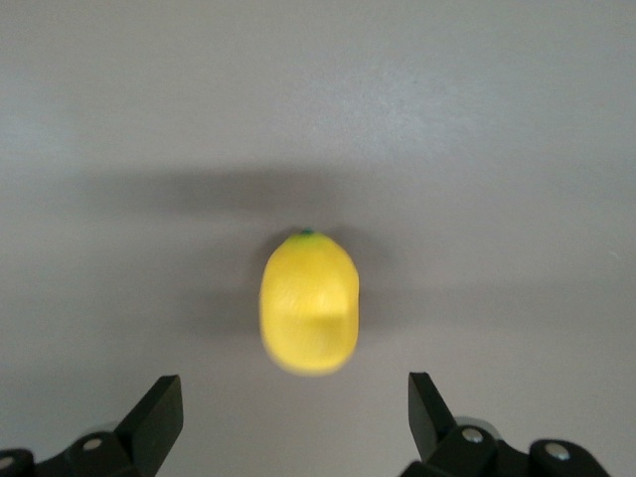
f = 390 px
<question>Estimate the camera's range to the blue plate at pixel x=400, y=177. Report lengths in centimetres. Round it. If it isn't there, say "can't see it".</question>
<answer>can't see it</answer>
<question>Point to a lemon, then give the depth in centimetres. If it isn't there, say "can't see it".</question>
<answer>x=309, y=303, 21 centimeters</answer>
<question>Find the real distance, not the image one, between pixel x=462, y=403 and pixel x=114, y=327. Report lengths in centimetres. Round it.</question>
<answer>26</answer>
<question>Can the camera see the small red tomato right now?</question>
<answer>Nope</answer>
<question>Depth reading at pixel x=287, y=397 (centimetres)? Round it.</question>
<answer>29</answer>
